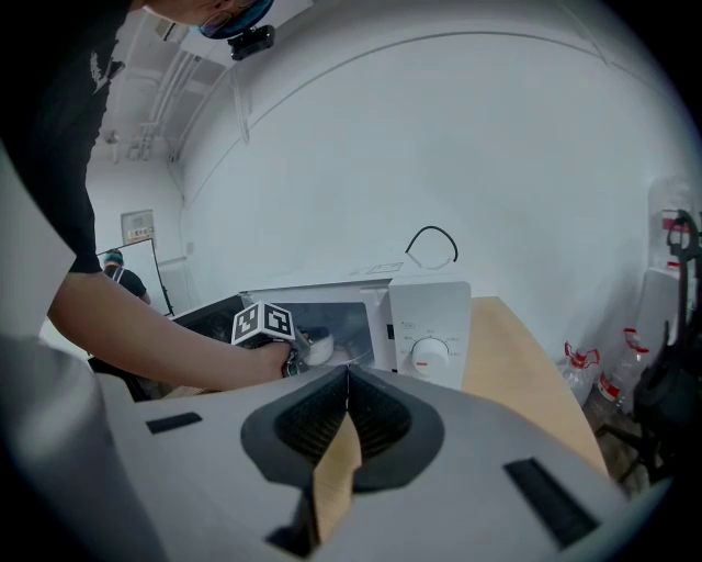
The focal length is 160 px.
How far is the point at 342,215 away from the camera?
0.748 m

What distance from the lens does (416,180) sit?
0.580 metres

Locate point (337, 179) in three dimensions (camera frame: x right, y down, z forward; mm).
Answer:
(-62, -482, 708)

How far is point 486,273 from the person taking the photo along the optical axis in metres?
0.560

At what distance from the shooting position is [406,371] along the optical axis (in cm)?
17.4

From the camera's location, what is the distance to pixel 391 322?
0.654 ft

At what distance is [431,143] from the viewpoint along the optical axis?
509mm

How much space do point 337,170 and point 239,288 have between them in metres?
1.223

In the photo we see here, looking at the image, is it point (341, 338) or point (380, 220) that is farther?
point (380, 220)

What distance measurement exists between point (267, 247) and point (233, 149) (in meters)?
0.904

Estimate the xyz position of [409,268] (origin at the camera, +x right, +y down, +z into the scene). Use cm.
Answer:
(8.1, -1.8, 21.8)

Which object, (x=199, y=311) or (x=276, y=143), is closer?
(x=199, y=311)

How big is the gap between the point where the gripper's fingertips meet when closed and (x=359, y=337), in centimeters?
33.3

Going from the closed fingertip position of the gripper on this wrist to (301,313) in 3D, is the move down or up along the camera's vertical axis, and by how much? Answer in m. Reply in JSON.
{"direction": "down", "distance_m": 0.049}

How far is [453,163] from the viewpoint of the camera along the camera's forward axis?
19.73 inches

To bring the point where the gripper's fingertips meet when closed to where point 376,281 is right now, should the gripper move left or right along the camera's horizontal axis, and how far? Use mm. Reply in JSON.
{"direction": "right", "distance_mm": 38}

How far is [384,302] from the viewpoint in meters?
0.195

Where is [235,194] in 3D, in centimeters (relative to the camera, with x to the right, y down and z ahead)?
(-87.7, -66.0, 102.5)

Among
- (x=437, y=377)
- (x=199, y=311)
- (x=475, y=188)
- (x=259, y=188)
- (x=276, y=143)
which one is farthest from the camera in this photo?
(x=259, y=188)

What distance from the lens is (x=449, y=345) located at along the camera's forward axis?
0.145m

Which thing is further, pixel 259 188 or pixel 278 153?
pixel 259 188

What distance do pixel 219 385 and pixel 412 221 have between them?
73.7 cm

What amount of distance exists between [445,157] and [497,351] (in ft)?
2.251

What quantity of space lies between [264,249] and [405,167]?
947 mm

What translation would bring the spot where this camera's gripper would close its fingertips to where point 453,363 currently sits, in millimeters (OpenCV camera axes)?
(115, 34, 40)

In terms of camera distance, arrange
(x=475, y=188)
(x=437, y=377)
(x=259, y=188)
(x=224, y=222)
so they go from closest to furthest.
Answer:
(x=437, y=377), (x=475, y=188), (x=259, y=188), (x=224, y=222)
